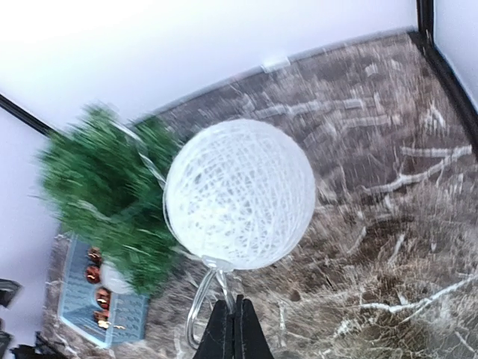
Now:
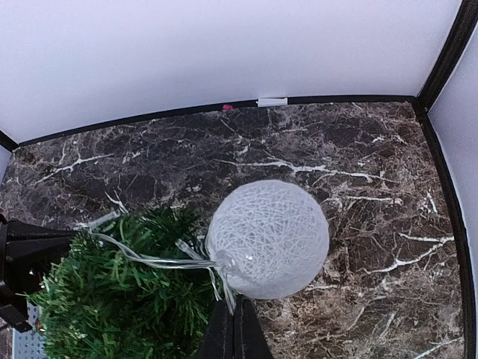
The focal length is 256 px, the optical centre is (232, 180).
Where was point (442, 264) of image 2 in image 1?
[460, 176]
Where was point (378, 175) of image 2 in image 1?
[372, 97]
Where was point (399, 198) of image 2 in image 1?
[396, 114]
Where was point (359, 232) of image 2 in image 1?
[354, 150]
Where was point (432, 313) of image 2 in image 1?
[454, 235]
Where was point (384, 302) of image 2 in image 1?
[389, 221]
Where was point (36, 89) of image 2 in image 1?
[87, 95]
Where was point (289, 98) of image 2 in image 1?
[288, 55]
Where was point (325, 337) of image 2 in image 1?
[323, 261]
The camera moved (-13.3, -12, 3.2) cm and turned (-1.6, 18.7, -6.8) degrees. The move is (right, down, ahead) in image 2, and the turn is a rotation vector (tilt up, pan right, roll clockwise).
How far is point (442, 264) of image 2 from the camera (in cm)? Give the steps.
In image 1: (460, 176)
Lens distortion: too large to triangulate
Estimated depth: about 30.4 cm
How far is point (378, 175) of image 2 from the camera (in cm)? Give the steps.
In image 1: (372, 97)
Lens distortion: too large to triangulate
Estimated depth: about 39.1 cm
